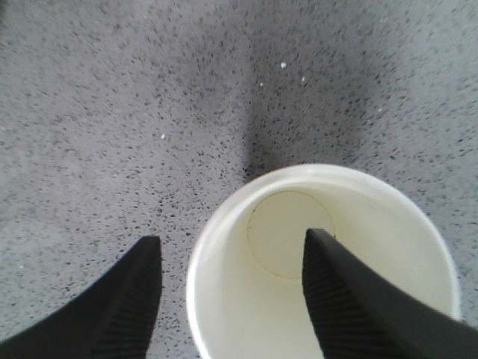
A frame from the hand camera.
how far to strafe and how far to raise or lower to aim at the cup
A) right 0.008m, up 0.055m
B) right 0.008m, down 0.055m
B
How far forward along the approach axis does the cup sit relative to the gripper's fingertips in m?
0.032m
